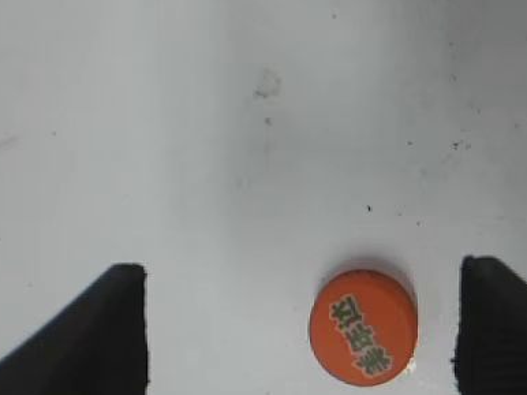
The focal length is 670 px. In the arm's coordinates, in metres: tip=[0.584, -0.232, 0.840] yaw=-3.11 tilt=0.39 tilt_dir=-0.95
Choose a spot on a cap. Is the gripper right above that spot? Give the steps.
Cap: at (362, 327)
Going straight down, the gripper lands at: (354, 233)
Offset right in the picture: about 0.003 m
Offset up in the picture: about -0.026 m
Picture right, in the arm's axes = (cos(yaw), sin(yaw)) = (cos(-3.11), sin(-3.11)) = (-1.000, -0.032)
Picture up, in the arm's axes = (-sin(yaw), cos(yaw)) = (0.032, -1.000)
Move = offset right * picture right + offset up * picture up = 0.003 * (-1.000, -0.032) + (-0.026) * (0.032, -1.000) = (-0.004, 0.026) m
New position = tip + move = (0.584, -0.232) + (-0.004, 0.026) = (0.580, -0.206) m
Length of the move = sqrt((-0.004)^2 + 0.026^2) = 0.026 m
Lined up (within 0.02 m)? 0.026 >= 0.02, so no
